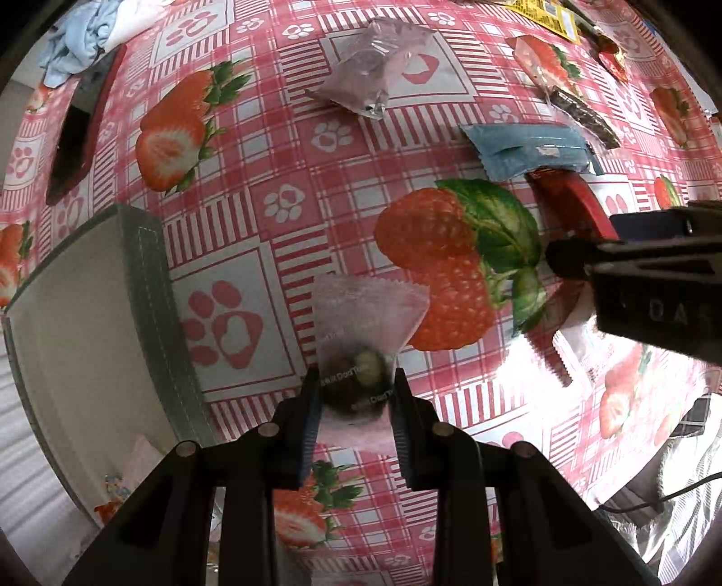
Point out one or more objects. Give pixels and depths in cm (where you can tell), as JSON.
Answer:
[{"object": "worktop", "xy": [289, 149], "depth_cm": 11.7}, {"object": "grey bin", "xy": [90, 316]}, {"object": "clear pouch", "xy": [361, 334]}]

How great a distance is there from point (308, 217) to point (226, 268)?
47mm

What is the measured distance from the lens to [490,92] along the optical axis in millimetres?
112

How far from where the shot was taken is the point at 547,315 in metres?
0.125

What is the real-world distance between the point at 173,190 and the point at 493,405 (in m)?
0.211

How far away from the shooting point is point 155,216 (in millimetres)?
115

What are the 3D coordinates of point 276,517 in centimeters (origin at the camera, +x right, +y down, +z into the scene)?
(-5.2, 14.0, 14.0)

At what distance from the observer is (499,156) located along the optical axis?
0.104m

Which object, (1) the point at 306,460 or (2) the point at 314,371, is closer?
(1) the point at 306,460

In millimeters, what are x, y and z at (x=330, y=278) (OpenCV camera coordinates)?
(-11, -13, 123)

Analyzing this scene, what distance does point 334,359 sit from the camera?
0.371 feet

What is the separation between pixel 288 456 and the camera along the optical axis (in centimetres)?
6.9

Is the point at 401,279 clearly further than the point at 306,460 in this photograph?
Yes

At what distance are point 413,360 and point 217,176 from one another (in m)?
0.135

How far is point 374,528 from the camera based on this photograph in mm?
140

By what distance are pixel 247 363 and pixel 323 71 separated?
0.163 m

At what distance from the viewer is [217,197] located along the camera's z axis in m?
0.120
